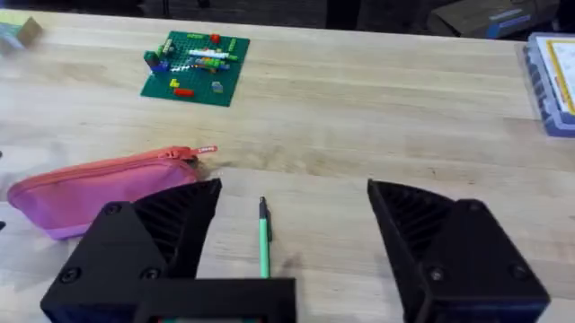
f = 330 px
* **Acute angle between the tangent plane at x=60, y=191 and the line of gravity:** 31 degrees
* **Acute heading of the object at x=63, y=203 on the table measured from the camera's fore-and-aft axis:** 78 degrees
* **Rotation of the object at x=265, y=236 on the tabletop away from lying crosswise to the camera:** 88 degrees
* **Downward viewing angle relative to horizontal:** 63 degrees
